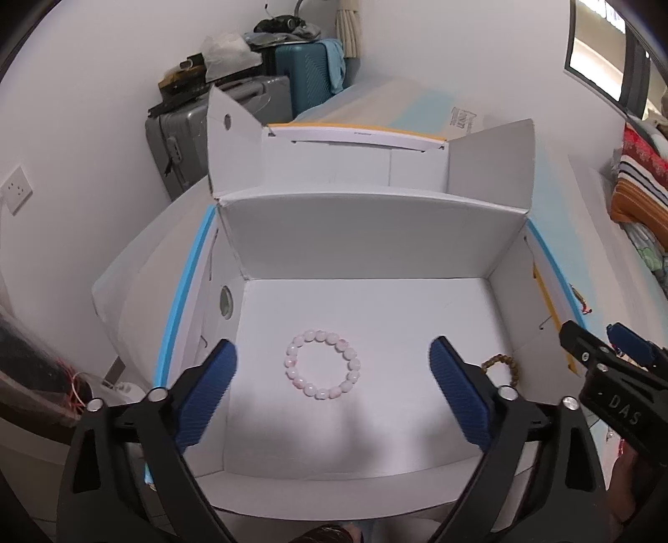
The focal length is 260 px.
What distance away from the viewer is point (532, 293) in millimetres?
217

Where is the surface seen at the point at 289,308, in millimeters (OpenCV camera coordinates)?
(-47, 38, 277)

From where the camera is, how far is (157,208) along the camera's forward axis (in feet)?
2.32

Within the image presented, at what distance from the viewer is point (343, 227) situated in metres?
0.24

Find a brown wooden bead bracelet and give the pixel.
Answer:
(501,366)

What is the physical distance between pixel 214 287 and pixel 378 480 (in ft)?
0.74

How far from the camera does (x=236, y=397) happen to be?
21.6 cm

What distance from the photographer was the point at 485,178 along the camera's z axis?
11.94 inches

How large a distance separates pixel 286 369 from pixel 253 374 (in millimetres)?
34

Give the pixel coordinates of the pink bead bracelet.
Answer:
(322,364)

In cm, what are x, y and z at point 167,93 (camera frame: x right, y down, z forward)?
(-47.9, -52.3, 48.9)

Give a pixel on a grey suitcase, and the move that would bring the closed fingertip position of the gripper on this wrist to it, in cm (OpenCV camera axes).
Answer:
(184, 142), offset (-36.4, -35.8, 36.5)

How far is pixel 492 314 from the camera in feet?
0.90

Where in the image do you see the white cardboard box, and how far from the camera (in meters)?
(355, 439), 0.197 meters

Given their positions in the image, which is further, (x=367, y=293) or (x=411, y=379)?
(x=367, y=293)

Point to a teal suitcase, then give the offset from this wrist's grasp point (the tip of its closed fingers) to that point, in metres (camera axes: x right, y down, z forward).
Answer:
[307, 77], offset (-0.088, -0.734, 0.588)

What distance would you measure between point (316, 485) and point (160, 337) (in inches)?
9.60

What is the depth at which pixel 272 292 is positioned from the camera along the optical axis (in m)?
0.29

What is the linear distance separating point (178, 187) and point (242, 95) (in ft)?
1.07

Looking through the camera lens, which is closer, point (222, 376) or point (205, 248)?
point (222, 376)

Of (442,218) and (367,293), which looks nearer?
(442,218)

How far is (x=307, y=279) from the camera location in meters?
0.30
